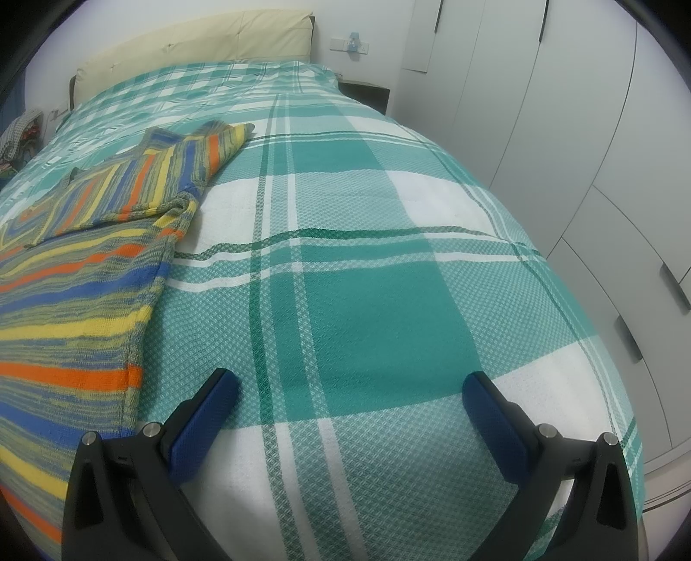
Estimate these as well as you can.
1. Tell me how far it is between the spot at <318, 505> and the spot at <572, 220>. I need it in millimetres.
~933 millimeters.
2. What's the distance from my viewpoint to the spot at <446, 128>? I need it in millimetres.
~1077 millimeters.
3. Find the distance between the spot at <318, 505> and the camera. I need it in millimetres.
~71 millimeters.
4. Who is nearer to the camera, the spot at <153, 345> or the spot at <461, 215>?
The spot at <153, 345>.
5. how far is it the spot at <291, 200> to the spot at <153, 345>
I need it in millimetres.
~127 millimeters.
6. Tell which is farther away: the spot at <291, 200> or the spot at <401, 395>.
The spot at <291, 200>.
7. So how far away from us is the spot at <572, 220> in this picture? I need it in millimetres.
~595 millimeters.
